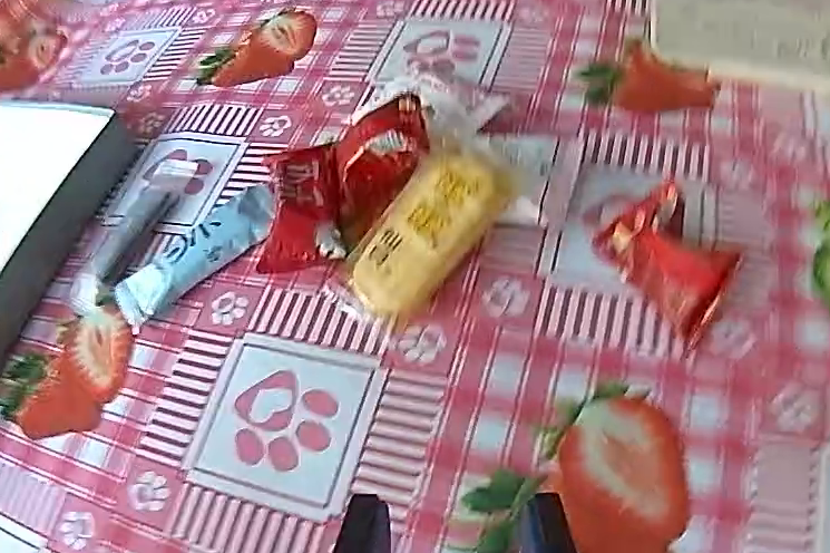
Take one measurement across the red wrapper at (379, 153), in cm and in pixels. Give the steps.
Real size ≈ 5.8 cm
Edge pixels: (341, 201), (420, 103)
Apparent size = √((420 - 341)² + (201 - 103)²) = 126 px
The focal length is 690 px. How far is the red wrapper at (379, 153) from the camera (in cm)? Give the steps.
Depth = focal length × real size / apparent size = 690 × 5.8 / 126 = 31.8 cm
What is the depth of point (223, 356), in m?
0.296
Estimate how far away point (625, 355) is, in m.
0.269
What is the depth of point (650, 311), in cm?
27.8
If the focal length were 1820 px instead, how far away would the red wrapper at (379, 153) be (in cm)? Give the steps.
Depth = focal length × real size / apparent size = 1820 × 5.8 / 126 = 83.8 cm
